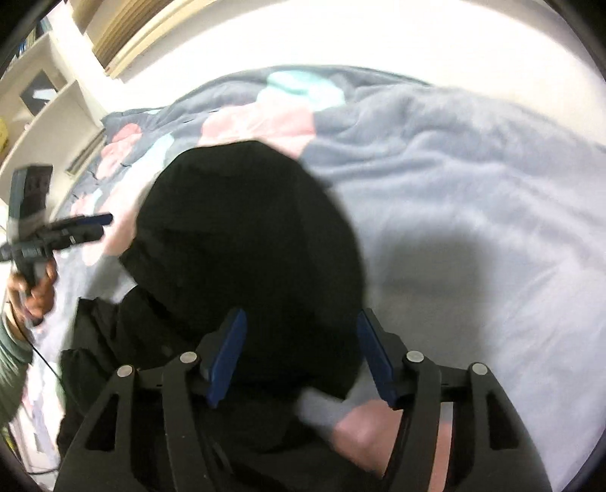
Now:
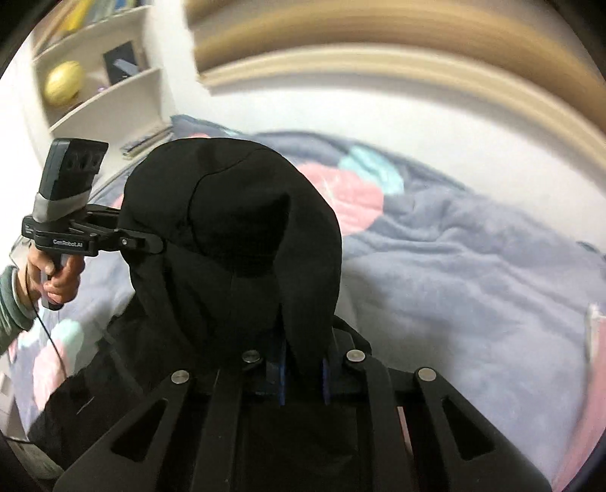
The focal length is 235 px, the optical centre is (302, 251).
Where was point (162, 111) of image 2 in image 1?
[94, 118]
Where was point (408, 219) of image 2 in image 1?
[352, 133]
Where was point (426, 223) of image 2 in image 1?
[380, 133]
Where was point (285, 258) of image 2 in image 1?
moved
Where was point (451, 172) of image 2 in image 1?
[405, 68]
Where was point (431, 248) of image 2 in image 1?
[394, 167]
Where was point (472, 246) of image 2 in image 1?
[460, 153]
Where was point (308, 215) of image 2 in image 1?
moved
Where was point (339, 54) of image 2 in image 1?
out of view
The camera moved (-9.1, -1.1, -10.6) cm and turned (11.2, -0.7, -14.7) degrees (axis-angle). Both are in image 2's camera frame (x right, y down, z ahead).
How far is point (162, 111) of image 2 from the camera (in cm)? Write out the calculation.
Same point in image 1: (94, 118)
Lens distortion: too large to triangulate
Depth ≈ 87.9 cm
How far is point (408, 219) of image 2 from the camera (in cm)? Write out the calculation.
Same point in image 1: (352, 133)
Lens distortion: too large to triangulate
Depth ≈ 35.7 cm
